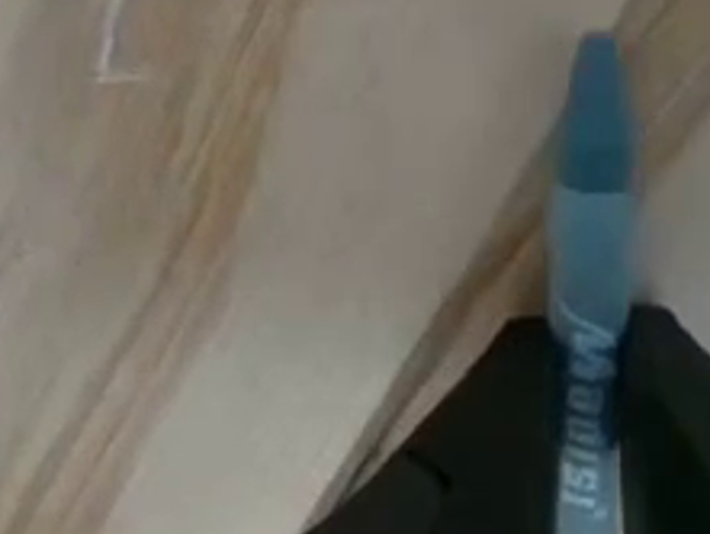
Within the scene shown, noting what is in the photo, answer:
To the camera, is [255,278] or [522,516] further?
[255,278]

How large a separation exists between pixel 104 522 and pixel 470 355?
0.05m

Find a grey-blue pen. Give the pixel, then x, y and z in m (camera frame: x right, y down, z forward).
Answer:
(592,181), at (0.021, -0.007, 0.089)

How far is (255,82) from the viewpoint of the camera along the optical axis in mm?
91

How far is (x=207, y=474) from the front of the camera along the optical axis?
0.370 feet

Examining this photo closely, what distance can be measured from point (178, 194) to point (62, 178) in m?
0.01

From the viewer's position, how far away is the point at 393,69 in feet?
0.29

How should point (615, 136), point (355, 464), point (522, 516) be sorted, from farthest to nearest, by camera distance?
point (355, 464) → point (615, 136) → point (522, 516)

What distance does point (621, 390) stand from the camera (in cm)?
9.2

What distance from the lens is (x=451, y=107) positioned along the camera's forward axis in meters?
0.09

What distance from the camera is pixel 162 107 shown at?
9.4 cm

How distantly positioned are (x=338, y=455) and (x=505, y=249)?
0.097 ft

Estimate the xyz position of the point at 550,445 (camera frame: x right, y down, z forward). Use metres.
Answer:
(0.015, 0.013, 0.078)

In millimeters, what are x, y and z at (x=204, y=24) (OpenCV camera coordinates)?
(-13, -21, 89)

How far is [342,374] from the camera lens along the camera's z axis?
0.10 m

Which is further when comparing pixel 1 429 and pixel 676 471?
pixel 1 429

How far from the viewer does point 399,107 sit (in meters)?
0.09

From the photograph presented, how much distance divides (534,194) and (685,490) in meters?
0.03
